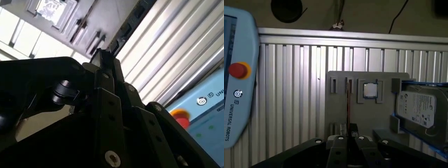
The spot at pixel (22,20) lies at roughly 31 cm from the camera.
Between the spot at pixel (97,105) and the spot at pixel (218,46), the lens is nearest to the spot at pixel (97,105).
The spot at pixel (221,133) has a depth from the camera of 39 cm.
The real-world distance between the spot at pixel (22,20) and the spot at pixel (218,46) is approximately 32 cm.
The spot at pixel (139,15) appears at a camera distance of 15 cm.
